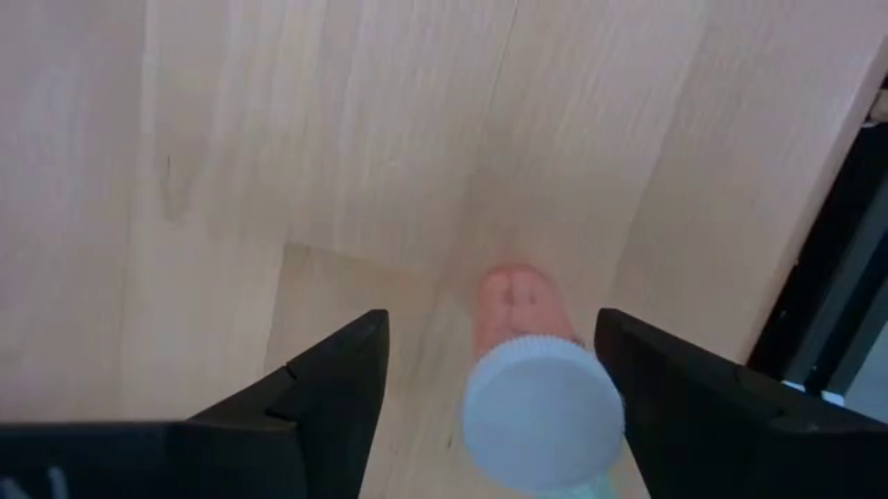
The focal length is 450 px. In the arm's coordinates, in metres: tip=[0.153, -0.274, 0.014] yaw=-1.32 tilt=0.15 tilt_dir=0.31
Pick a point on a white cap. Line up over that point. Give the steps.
White cap: at (544, 404)
Spot straight below the gripper: (489, 331)
Error right in the image ≈ 0.005 m
Error up in the image ≈ 0.004 m
Image right, in the arm's axes = (cos(yaw), sin(yaw)) = (cos(-1.32), sin(-1.32)) = (0.248, -0.969)
Image up, in the arm's axes = (-sin(yaw), cos(yaw)) = (0.969, 0.248)
Move = error right · image right + error up · image up = 0.005 · (0.248, -0.969) + 0.004 · (0.969, 0.248) = (0.005, -0.004) m
New position = tip + move = (0.153, -0.274) + (0.005, -0.004) = (0.158, -0.278) m
Length of the move = √(0.005² + (-0.004)²) = 0.006 m
Lined up already (within 0.02 m)? 0.006 < 0.02, so yes
